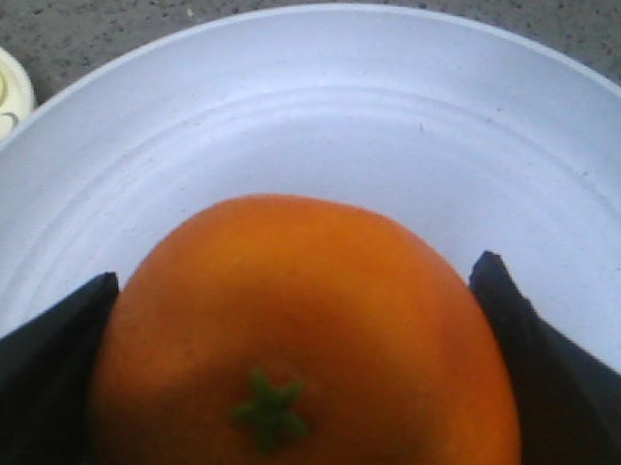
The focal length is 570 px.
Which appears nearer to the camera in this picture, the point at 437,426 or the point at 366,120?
the point at 437,426

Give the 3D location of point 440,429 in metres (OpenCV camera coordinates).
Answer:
(0.018, 0.027, 0.080)

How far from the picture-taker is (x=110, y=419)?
0.275 feet

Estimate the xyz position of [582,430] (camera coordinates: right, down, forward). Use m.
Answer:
(0.036, 0.026, 0.078)

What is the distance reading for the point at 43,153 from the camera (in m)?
0.16

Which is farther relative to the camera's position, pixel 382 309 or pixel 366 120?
pixel 366 120

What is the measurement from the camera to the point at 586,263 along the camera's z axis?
0.539 feet

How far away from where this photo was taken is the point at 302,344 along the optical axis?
8.0 centimetres

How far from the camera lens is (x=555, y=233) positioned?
168 millimetres

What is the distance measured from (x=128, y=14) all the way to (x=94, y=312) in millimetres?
160

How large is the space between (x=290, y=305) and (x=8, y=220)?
110mm

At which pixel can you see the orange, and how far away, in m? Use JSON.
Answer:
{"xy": [301, 350], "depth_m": 0.080}

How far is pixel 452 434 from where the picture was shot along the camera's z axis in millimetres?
80

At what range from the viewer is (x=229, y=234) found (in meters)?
0.09

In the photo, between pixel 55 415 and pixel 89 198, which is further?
pixel 89 198

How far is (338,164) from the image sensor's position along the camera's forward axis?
0.592ft

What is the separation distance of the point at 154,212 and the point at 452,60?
0.338 feet

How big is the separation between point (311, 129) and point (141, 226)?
6.1 cm
